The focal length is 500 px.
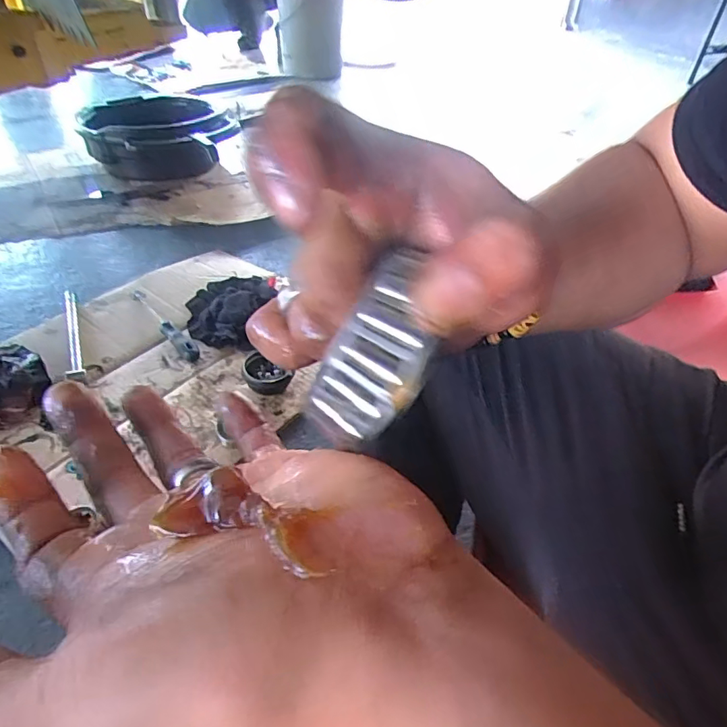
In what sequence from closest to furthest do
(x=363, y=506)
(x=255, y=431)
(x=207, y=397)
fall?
(x=363, y=506) < (x=255, y=431) < (x=207, y=397)

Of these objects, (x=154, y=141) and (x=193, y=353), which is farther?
(x=154, y=141)

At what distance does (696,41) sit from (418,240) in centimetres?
284.4

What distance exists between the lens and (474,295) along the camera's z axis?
0.134 m

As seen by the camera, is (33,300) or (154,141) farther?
(154,141)

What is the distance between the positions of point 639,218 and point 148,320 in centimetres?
74.9

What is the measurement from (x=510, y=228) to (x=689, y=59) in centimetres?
285.5

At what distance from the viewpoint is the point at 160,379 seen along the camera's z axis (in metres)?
0.736

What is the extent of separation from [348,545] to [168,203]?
1.264 metres

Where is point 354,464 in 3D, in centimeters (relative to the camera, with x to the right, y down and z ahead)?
(-0.3, 2.9, 14.4)

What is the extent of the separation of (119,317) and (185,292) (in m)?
0.118

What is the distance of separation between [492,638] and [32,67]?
853 millimetres

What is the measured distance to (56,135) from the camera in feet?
5.653

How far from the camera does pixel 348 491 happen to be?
132mm

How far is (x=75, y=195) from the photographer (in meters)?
1.219

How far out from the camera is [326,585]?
105mm

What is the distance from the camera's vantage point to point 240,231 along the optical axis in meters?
1.046

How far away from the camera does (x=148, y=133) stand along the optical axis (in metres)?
1.169

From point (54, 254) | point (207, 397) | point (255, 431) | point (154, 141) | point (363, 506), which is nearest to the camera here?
point (363, 506)

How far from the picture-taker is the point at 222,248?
3.401 ft

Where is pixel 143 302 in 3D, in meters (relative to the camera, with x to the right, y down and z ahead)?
(-0.378, -0.105, 0.868)

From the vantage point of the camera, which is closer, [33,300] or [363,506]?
[363,506]

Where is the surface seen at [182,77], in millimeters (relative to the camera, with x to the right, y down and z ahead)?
(-810, -1277, 2257)
